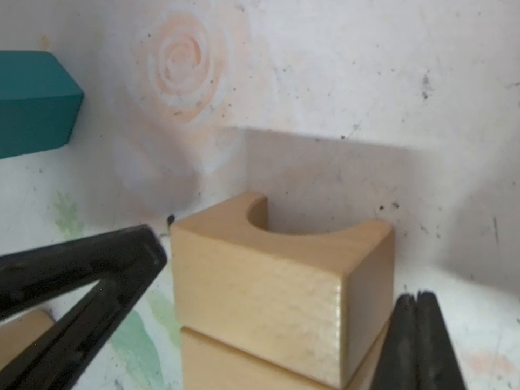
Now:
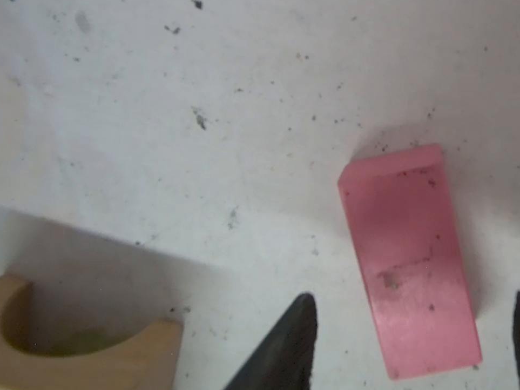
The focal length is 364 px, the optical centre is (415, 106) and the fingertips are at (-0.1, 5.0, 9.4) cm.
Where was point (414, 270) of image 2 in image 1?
out of view
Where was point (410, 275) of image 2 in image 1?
out of view
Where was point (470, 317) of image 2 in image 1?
out of view
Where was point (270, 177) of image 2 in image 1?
[457, 25]
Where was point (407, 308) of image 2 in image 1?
out of view
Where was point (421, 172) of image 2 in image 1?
out of view
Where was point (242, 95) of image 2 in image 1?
out of view
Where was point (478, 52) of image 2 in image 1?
out of view
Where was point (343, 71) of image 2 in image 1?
out of view
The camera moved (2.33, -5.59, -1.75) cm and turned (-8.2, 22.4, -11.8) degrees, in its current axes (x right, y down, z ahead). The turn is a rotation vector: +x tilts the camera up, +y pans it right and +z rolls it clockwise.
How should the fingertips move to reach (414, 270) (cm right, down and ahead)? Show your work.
Same point in image 1: out of view, so can't triangulate
Depth ≈ 10.0 cm
Right of the camera ≈ 0.0 cm
Down from the camera ≈ 4.2 cm
Offset = (right, down, depth) - fingertips = (0.0, 4.2, 10.0) - (-0.1, 5.0, 9.4) = (0.1, -0.8, 0.6) cm
Would closing now pinch that exact spot? maybe
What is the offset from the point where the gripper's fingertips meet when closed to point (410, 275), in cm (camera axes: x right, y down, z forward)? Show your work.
Same point in image 1: out of view, so can't triangulate
Depth ≈ 10.1 cm
Right of the camera ≈ -0.1 cm
Down from the camera ≈ 4.4 cm
Offset = (right, down, depth) - fingertips = (-0.1, 4.4, 10.1) - (-0.1, 5.0, 9.4) = (0.0, -0.6, 0.7) cm
Would closing now pinch that exact spot? maybe
